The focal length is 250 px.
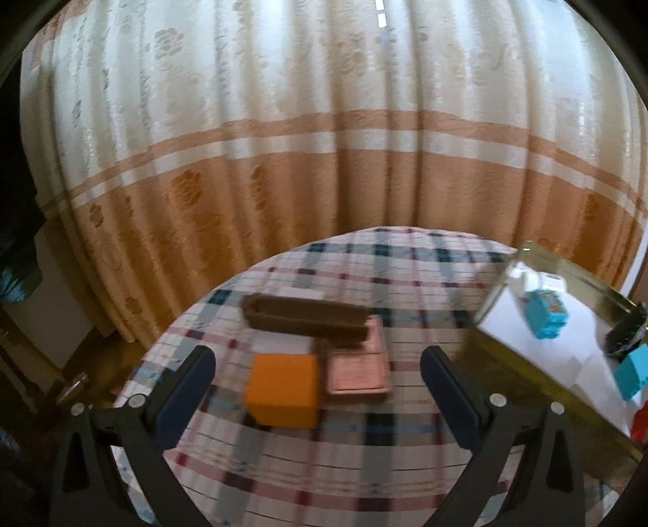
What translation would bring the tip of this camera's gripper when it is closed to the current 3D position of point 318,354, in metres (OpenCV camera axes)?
(0.001, 0.021, 0.043)

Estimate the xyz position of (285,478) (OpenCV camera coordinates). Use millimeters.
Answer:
(-19, 123, 114)

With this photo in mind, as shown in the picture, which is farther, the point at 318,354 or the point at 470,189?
the point at 470,189

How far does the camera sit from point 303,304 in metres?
0.18

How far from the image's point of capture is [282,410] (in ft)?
0.41

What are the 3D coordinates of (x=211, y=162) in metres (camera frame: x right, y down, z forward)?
(-0.225, -0.244, 0.453)

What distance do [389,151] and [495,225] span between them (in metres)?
0.21

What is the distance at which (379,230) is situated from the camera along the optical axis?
34.1cm

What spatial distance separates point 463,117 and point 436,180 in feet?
0.38

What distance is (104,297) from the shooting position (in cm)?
70.9

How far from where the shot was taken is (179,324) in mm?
214

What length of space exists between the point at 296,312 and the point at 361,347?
5.5 cm

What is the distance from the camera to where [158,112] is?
12.74 inches

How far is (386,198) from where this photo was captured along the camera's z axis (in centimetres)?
38.2

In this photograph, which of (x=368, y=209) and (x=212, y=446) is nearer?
(x=212, y=446)

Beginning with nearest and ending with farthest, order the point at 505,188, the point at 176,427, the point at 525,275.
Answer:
the point at 176,427 → the point at 525,275 → the point at 505,188

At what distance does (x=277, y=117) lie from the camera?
38.2cm

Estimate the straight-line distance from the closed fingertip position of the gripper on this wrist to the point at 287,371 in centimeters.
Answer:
2.9

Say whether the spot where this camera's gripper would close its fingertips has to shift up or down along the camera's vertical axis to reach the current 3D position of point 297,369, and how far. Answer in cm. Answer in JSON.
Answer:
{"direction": "down", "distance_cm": 2.0}

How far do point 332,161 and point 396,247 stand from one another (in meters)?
0.17

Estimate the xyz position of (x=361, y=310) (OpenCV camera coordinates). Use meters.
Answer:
(0.034, 0.025, 0.182)

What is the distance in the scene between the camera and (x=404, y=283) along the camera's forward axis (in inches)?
10.10

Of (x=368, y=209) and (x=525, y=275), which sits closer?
(x=525, y=275)

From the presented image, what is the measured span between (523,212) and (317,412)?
476 millimetres

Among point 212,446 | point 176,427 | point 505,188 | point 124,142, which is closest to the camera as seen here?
point 176,427

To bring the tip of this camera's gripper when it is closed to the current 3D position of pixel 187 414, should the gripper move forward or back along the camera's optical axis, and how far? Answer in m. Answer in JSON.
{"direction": "back", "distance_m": 0.057}

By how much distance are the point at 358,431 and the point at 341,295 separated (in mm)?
136
